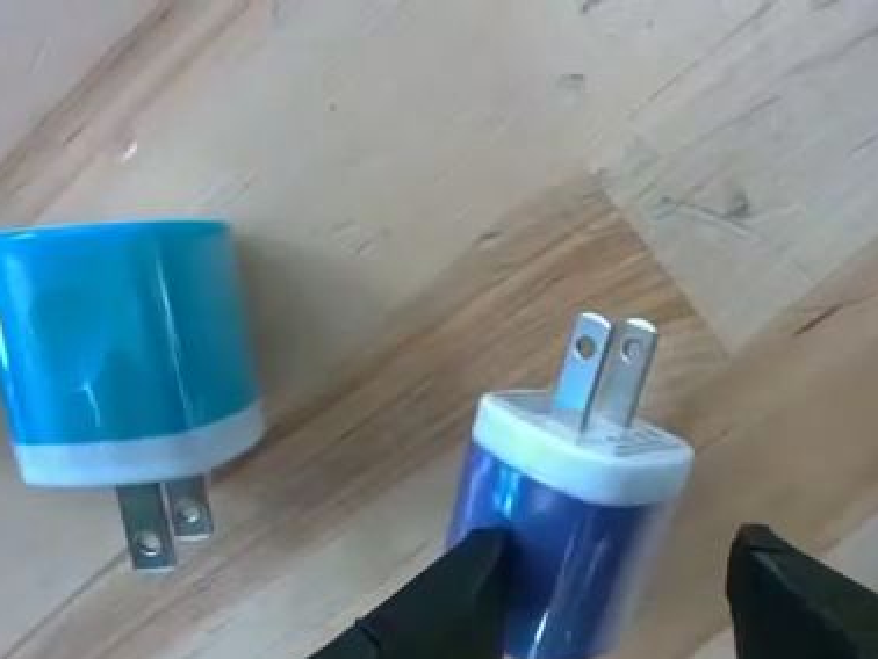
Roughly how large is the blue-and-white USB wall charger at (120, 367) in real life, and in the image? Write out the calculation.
True size ≈ 4.9 cm
Edge pixels: (95, 224), (156, 569)
Size in the image = √((156 - 95)² + (569 - 224)²) = 350 px
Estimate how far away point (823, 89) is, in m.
0.12
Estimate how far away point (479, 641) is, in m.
0.08
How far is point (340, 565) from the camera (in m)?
0.14
